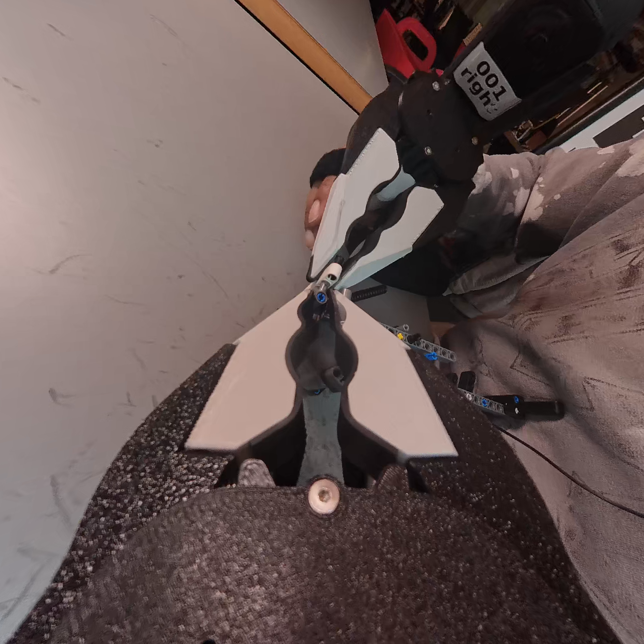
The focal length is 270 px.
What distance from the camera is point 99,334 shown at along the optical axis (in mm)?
134

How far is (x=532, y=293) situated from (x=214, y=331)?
277mm

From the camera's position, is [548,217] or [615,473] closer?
[615,473]

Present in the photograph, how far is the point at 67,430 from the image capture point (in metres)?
0.114

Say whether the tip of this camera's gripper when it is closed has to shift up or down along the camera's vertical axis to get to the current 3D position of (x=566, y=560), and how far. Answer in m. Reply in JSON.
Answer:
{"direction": "down", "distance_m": 0.056}

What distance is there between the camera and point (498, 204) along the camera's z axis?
32.7 cm

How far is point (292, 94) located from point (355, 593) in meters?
0.485

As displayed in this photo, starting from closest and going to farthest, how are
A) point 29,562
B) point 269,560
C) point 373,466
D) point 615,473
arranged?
point 269,560
point 373,466
point 29,562
point 615,473

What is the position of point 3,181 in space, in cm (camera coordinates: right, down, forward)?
(-16.1, -7.1, 13.7)

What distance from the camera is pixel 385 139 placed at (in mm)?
167

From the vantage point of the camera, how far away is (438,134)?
17.6 cm

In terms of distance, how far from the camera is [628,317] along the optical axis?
0.173 meters

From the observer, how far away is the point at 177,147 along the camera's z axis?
21.3cm

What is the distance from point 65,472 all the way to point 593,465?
0.273 meters

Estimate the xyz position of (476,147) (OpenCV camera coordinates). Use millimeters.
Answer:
(107, -121, 187)

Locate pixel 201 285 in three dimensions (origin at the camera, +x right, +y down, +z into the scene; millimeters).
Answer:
(-79, -24, 177)

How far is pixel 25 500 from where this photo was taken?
10.0cm

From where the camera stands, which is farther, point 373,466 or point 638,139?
point 638,139

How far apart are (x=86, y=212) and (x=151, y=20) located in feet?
0.811

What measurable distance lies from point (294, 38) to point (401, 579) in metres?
0.600

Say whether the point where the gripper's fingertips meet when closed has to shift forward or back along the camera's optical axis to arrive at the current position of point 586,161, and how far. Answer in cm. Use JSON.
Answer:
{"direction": "forward", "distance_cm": 14.2}

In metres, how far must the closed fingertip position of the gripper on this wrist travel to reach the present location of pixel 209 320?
0.074

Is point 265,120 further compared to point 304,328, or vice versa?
point 265,120

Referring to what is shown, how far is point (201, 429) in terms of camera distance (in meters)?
0.068

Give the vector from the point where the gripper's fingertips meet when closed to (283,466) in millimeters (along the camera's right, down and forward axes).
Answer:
(-23, 100, 7)

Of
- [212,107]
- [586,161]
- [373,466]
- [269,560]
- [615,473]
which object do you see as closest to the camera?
[269,560]

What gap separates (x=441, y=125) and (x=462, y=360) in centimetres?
20.7
